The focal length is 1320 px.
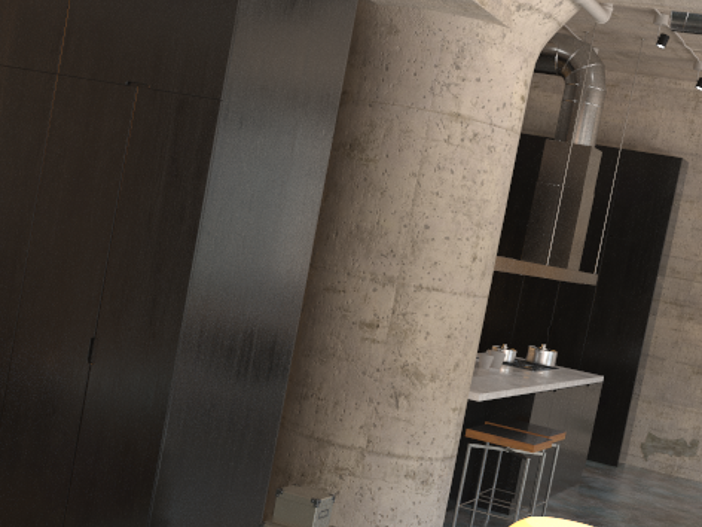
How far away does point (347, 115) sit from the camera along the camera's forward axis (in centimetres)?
751

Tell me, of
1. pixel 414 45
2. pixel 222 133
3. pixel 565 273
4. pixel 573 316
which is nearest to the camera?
pixel 222 133

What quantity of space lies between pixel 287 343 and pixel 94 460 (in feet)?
3.58

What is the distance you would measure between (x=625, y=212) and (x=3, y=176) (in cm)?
850

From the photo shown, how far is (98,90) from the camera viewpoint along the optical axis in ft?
16.7

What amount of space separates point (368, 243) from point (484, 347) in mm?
6130

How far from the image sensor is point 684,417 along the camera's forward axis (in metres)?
12.8

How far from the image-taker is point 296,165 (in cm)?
552

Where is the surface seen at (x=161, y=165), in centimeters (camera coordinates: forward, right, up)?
(496, -70, 36)

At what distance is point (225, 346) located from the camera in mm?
5228

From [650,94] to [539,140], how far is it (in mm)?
1182

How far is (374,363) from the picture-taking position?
7279mm

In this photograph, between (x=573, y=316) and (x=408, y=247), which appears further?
(x=573, y=316)

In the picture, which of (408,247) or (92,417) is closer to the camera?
(92,417)

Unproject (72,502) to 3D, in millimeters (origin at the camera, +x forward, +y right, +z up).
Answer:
(5047, -1076, -921)

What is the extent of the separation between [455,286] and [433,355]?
1.32ft

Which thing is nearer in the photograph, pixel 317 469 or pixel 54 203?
pixel 54 203

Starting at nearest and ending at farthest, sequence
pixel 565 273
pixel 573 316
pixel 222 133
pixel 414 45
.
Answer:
pixel 222 133 < pixel 414 45 < pixel 565 273 < pixel 573 316

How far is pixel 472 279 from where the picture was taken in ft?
24.4

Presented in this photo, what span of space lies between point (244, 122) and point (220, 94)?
22cm

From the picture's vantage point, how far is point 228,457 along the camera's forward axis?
5.42 meters

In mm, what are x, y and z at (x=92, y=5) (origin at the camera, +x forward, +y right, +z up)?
(5106, -978, 974)

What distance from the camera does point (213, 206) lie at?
4.95 m
